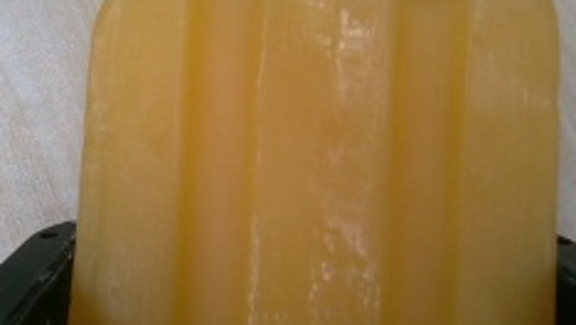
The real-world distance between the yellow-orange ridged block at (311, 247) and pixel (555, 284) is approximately 0.03 meters.
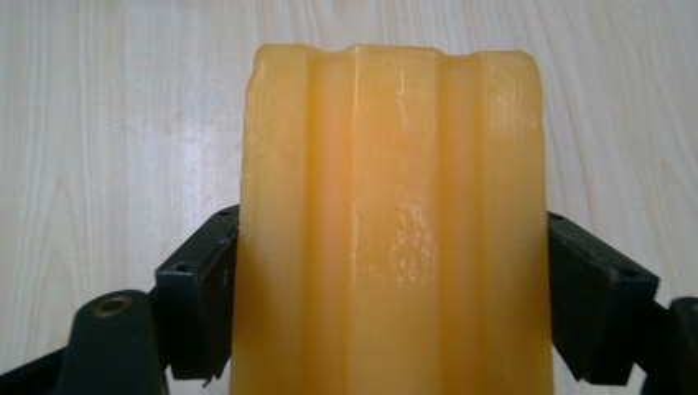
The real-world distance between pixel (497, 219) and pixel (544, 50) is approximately 0.20 meters.
